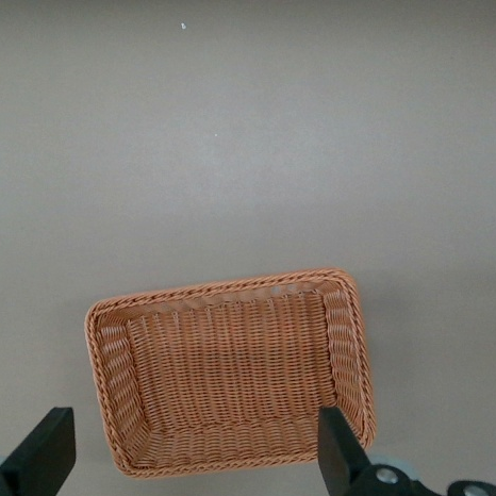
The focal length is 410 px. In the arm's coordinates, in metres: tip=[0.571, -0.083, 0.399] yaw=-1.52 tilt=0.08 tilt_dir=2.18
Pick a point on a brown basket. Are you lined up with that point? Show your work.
Brown basket: pixel (216, 373)
Going straight down, the gripper lands at: (237, 266)
Offset right in the picture ~ -0.031 m
Offset up in the picture ~ -0.148 m
Picture right, in the arm's axes = (cos(yaw), sin(yaw)) = (cos(-1.52), sin(-1.52)) = (0.051, -0.999)
Picture up, in the arm's axes = (-sin(yaw), cos(yaw)) = (0.999, 0.051)
Move = offset right * picture right + offset up * picture up = -0.031 * (0.051, -0.999) + (-0.148) * (0.999, 0.051) = (-0.149, 0.023) m
Target = tip + move = (0.571, -0.083) + (-0.149, 0.023) = (0.422, -0.060) m
Length of the move = sqrt((-0.149)**2 + 0.023**2) = 0.151 m
Lined up (within 0.02 m)? 0.151 >= 0.02, so no
